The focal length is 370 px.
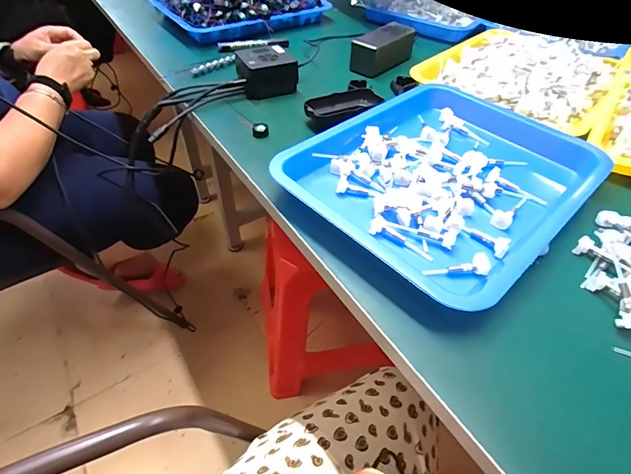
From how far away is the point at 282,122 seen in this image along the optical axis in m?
0.520

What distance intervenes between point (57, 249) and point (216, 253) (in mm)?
604

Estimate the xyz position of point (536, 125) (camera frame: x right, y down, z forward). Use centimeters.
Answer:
(28.6, -14.4, 48.3)

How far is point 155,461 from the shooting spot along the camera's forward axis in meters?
0.896

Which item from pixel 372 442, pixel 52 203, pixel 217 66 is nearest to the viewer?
pixel 372 442

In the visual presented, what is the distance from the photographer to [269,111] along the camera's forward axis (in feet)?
1.772

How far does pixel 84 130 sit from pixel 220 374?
0.725 metres

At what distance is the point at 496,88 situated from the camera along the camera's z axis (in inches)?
21.42

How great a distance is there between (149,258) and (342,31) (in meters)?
0.806

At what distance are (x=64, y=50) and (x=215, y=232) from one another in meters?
0.784

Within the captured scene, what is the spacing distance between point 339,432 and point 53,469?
0.961 ft

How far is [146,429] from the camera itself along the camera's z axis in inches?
15.06

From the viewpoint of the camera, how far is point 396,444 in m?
0.466

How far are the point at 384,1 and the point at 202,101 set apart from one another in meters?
0.518

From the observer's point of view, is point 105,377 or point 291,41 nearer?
point 291,41

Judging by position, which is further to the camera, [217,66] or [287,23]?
[287,23]

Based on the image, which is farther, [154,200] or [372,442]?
[154,200]

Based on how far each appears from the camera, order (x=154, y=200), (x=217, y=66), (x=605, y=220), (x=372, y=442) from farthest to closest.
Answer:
(x=154, y=200), (x=217, y=66), (x=372, y=442), (x=605, y=220)

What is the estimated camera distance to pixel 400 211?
380 millimetres

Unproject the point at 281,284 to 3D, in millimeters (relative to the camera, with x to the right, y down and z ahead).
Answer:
(-65, 91, 724)

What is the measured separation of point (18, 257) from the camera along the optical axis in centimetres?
72.6

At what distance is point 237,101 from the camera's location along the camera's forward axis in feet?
1.815

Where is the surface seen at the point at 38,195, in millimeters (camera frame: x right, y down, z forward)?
(-505, -76, 680)
